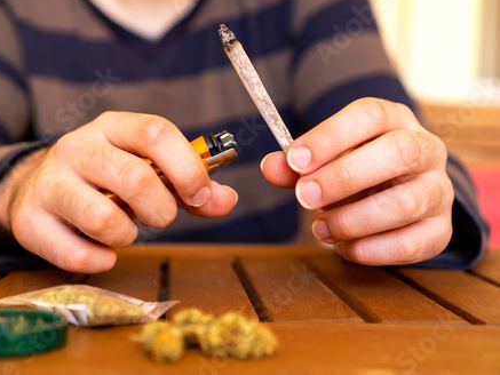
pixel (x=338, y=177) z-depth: 45.4 centimetres
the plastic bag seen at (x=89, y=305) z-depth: 38.3 centimetres
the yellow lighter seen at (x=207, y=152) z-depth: 45.0 centimetres
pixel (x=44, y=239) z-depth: 45.6 centimetres
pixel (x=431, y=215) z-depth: 48.6 centimetres
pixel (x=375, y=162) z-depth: 45.6 centimetres
